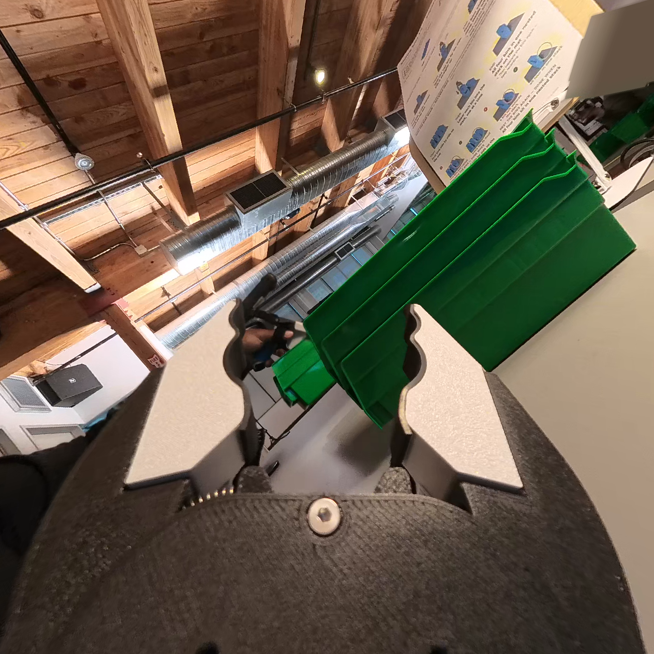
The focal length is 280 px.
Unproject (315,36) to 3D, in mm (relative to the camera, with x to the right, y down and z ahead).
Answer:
(-118, -3065, 2915)

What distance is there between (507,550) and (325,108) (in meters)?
4.91

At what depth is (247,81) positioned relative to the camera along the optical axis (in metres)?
2.75

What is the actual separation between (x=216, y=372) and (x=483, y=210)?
0.883ft

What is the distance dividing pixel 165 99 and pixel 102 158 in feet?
2.85

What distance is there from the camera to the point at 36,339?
2.72 meters

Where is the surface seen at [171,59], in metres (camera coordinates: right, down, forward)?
(-1.214, -2.083, 2.146)

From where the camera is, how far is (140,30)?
1.60 meters

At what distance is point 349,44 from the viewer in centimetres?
318.7

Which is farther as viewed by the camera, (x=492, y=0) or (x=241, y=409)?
(x=492, y=0)

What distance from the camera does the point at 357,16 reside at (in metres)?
2.95

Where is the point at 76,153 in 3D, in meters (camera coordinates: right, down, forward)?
(-1.928, -1.335, 2.121)

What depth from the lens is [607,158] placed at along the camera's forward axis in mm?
1397

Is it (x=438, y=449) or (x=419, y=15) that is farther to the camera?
(x=419, y=15)

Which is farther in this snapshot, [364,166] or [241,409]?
[364,166]

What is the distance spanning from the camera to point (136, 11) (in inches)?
60.27

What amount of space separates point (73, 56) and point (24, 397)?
10.792ft

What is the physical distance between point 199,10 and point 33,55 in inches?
45.49

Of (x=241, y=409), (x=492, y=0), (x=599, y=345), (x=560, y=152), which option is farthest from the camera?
(x=492, y=0)

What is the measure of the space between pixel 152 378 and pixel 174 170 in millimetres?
3095

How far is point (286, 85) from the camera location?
2.65 m

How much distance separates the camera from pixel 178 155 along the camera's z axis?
2.19 metres

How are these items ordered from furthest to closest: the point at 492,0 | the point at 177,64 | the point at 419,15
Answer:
the point at 419,15, the point at 177,64, the point at 492,0
